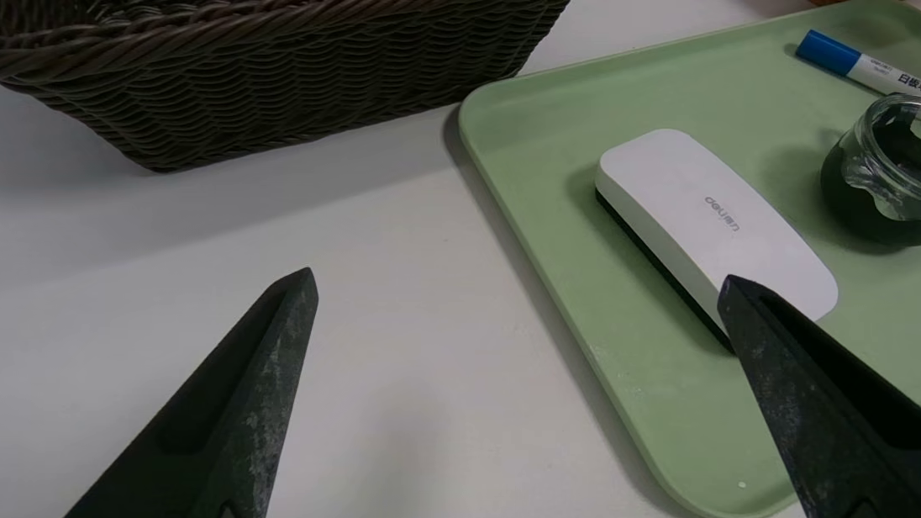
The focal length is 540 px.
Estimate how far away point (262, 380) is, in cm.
9.0
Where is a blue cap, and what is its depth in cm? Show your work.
Pixel: (820, 49)
Edge pixels: (802, 41), (854, 66)
Size in the image = sqrt((854 - 802)^2 + (66 - 41)^2) = 58 px
True size ≈ 3.8 cm
Depth = focal length * true size / size in the image = 540 * 3.8 / 58 = 35.4 cm
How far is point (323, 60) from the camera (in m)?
0.252
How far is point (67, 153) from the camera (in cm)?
29.5
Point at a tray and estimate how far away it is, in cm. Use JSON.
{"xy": [719, 85], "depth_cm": 36.1}
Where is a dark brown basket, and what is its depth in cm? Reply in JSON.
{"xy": [207, 81], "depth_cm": 23.3}
